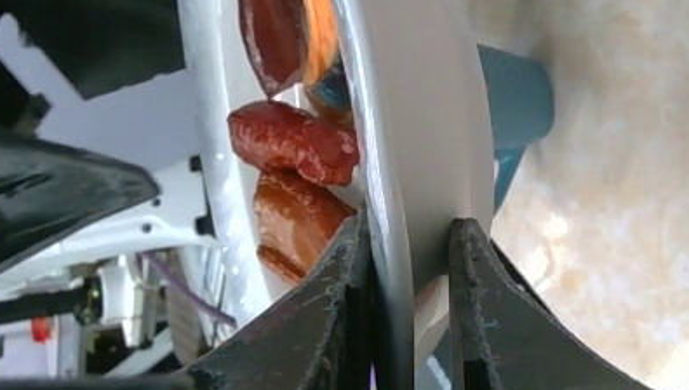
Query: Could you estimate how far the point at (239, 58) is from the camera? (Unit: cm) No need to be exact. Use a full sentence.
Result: The picture puts the point at (239, 58) at a depth of 26 centimeters.
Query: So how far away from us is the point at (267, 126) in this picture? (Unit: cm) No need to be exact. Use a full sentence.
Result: In this image, the depth of the point at (267, 126) is roughly 22 centimeters.
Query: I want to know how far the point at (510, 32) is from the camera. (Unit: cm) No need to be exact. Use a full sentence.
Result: From the viewpoint of this photo, the point at (510, 32) is 47 centimeters away.
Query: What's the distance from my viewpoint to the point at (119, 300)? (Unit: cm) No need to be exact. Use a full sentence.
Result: In this image, the depth of the point at (119, 300) is roughly 155 centimeters.
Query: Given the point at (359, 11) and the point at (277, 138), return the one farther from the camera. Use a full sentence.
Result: Of the point at (359, 11) and the point at (277, 138), the more distant from the viewpoint is the point at (277, 138).
